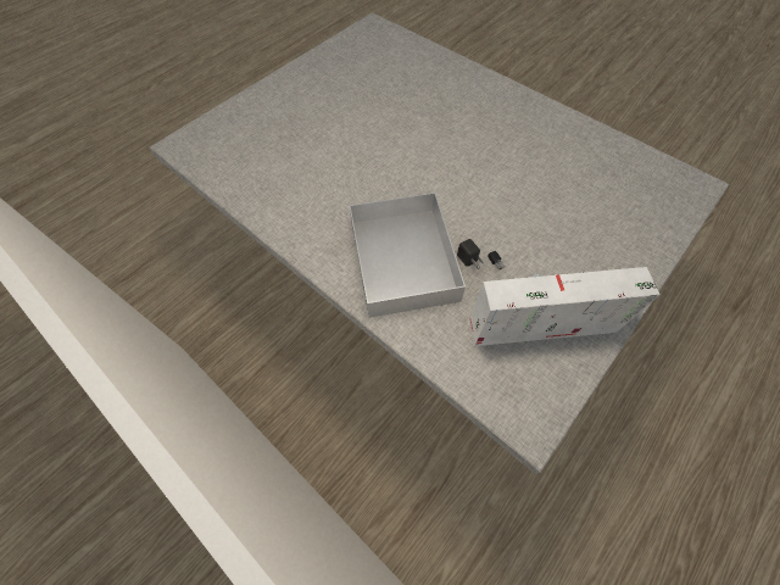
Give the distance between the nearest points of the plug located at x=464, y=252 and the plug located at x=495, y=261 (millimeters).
approx. 21 mm

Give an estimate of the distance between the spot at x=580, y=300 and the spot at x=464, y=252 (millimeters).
approx. 213 mm

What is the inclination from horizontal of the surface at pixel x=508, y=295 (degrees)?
approx. 0°

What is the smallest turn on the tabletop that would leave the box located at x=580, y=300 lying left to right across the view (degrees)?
approx. 6°

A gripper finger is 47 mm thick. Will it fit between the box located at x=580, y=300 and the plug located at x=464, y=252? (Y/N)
Y

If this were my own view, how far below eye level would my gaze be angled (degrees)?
approx. 61°

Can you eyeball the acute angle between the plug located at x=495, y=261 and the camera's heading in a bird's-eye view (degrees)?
approx. 24°

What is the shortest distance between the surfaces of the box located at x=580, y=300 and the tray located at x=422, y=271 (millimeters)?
approx. 37 mm

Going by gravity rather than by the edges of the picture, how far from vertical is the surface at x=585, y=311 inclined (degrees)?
approx. 0°

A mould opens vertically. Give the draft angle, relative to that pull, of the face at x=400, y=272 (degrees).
approx. 90°

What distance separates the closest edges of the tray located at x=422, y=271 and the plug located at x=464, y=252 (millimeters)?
approx. 16 mm

